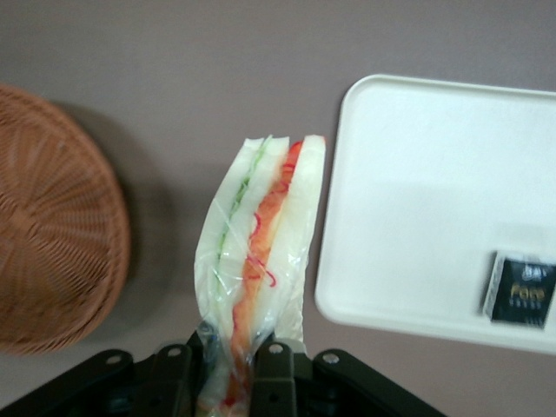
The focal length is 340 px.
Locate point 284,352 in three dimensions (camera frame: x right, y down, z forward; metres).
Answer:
(0.001, 0.047, 0.114)

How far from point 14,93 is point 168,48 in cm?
15.2

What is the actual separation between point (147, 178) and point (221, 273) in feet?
0.937

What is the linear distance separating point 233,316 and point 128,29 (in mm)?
354

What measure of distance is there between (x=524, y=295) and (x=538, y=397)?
0.436 ft

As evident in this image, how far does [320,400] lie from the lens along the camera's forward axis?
4.17 inches

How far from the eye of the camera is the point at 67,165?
0.373 metres

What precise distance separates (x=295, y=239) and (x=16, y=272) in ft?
1.397

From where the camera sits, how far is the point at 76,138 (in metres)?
0.326

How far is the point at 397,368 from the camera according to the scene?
1.306 ft

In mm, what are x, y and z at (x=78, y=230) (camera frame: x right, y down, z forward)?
(-234, 20, 389)

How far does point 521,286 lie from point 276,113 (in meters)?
0.317

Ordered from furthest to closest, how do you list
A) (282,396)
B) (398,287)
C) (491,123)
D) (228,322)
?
(398,287) → (491,123) → (228,322) → (282,396)

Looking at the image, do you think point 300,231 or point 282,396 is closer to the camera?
point 282,396

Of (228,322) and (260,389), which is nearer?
(260,389)

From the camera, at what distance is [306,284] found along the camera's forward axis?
0.388 m

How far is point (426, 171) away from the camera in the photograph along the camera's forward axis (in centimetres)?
35.1

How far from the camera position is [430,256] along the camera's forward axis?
1.205 feet

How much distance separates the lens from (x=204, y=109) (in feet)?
1.189

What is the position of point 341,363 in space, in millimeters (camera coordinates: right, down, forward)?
(20, 48, 107)

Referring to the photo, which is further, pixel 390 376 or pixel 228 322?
pixel 390 376

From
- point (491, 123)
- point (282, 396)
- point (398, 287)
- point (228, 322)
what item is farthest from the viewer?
point (398, 287)

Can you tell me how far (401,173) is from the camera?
0.354 metres
